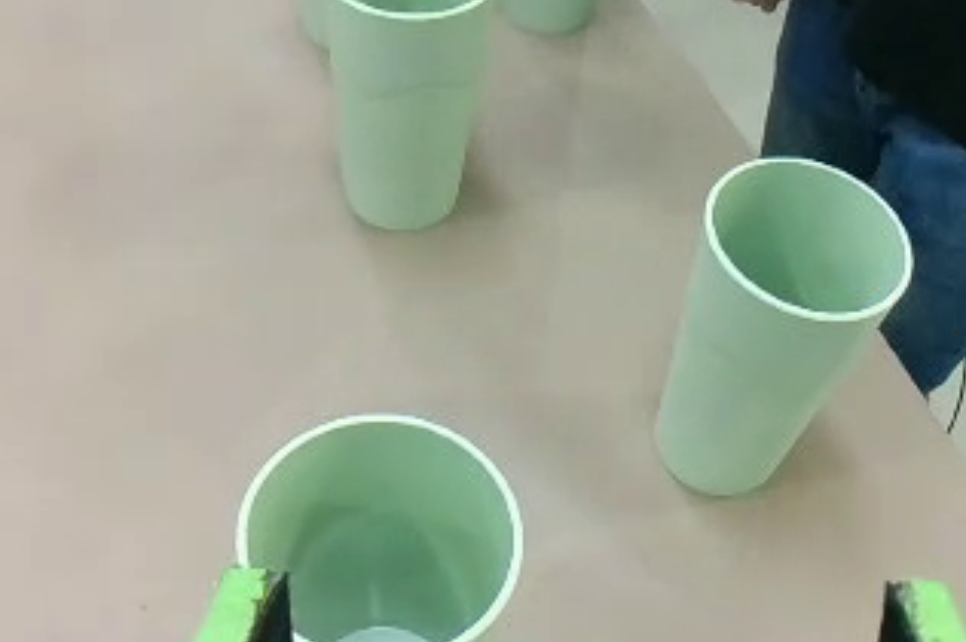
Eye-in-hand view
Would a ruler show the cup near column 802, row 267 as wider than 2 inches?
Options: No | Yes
Yes
